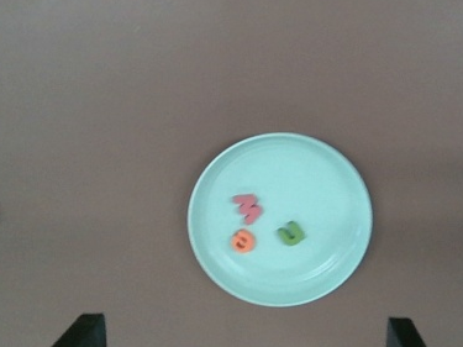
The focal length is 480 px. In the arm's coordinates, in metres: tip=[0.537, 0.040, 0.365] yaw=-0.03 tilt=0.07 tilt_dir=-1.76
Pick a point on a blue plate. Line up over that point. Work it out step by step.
Blue plate: at (301, 182)
Spot straight below the gripper: (272, 148)
Gap right in the picture: about 0.032 m
Gap up in the picture: about -0.038 m
Picture right, in the arm's axes = (cos(yaw), sin(yaw)) = (cos(-0.03), sin(-0.03)) = (1.000, -0.030)
Picture up, in the arm's axes = (-sin(yaw), cos(yaw)) = (0.030, 1.000)
Move = gap right * picture right + gap up * picture up = 0.032 * (1.000, -0.030) + (-0.038) * (0.030, 1.000) = (0.031, -0.039) m
Goal = tip + move = (0.537, 0.040) + (0.031, -0.039) = (0.568, 0.001) m
Length of the move = sqrt(0.031^2 + (-0.039)^2) = 0.050 m
Already lined up (within 0.02 m)? 0.050 >= 0.02, so no
